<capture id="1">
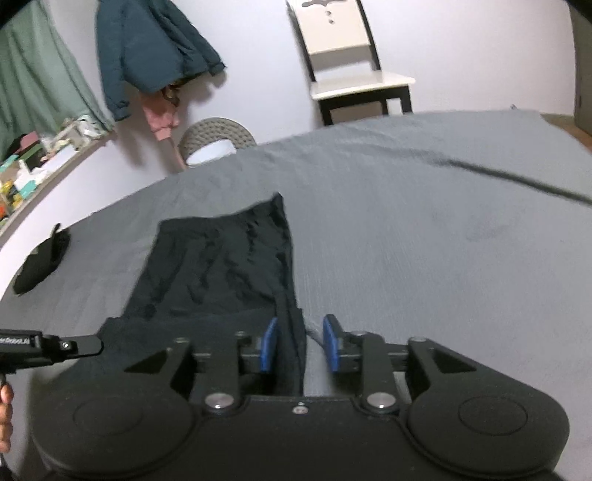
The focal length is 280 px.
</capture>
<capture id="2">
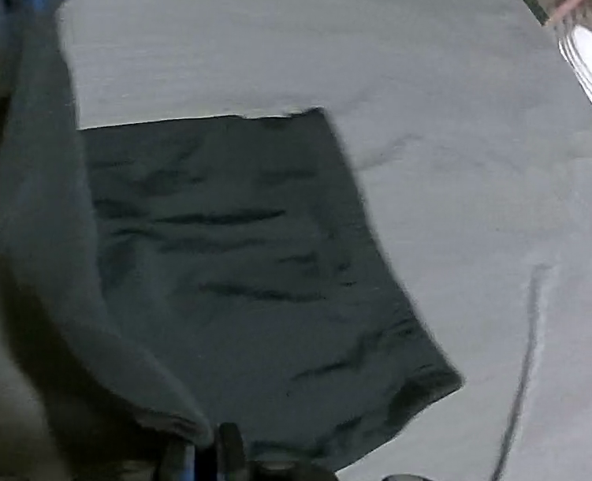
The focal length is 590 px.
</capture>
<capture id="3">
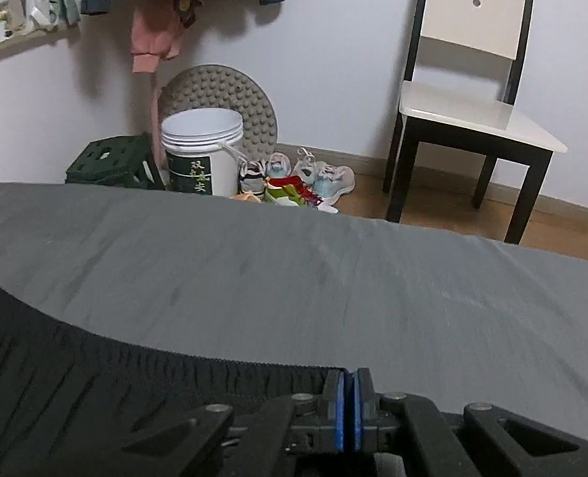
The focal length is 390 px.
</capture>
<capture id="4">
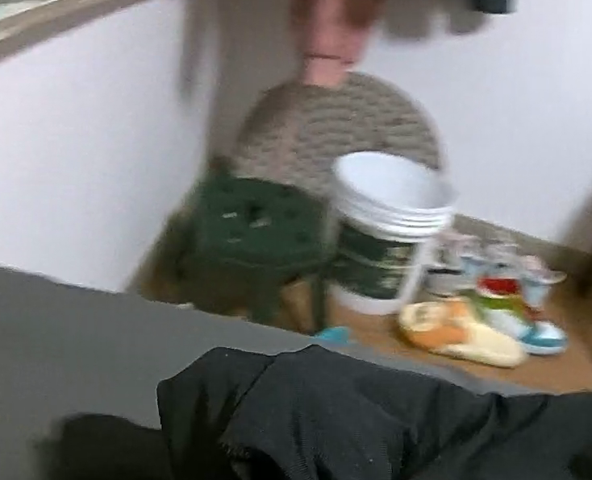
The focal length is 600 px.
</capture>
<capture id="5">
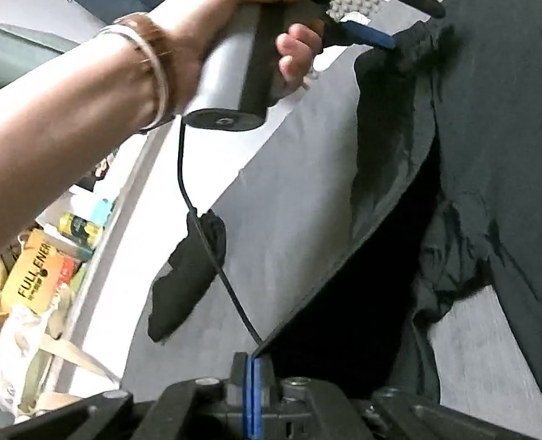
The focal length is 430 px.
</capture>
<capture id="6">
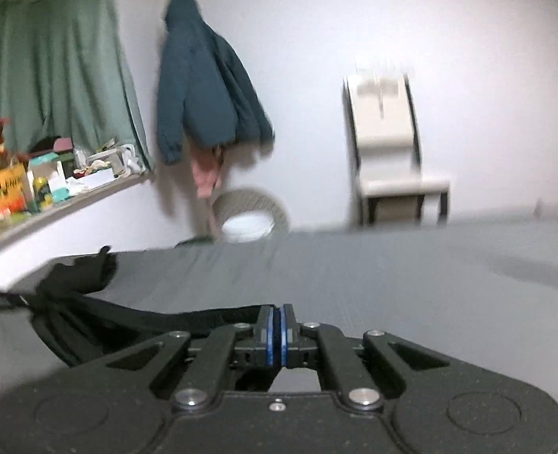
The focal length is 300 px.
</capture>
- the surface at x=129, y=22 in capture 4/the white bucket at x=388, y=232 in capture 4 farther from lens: the white bucket at x=388, y=232 in capture 4
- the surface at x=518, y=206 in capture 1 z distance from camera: 20.1 centimeters
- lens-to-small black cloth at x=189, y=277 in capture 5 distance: 58.6 centimeters
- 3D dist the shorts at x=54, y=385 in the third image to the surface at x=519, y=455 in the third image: 18.9 centimeters
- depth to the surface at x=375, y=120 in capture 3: 131.1 centimeters
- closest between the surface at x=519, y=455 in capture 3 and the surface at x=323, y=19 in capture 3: the surface at x=519, y=455 in capture 3
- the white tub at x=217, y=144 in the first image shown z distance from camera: 129.3 centimeters
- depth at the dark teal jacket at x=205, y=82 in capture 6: 117.9 centimeters
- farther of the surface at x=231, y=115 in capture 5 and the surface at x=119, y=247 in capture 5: the surface at x=119, y=247 in capture 5
